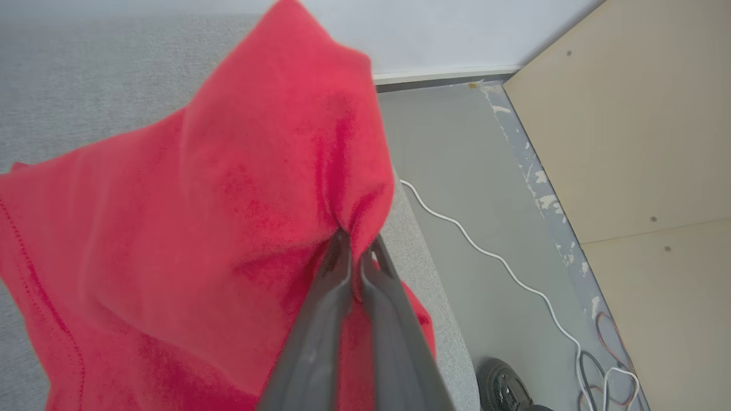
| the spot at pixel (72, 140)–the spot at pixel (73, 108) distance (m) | 0.027 |
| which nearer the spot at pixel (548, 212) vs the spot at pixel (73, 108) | spot at pixel (73, 108) |
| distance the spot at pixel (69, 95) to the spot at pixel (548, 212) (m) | 0.886 |
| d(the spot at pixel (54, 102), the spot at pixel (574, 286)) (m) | 0.944 |
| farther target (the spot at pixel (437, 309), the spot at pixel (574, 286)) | spot at pixel (574, 286) |
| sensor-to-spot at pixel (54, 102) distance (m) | 0.193 |
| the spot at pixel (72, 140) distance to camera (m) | 0.190 |
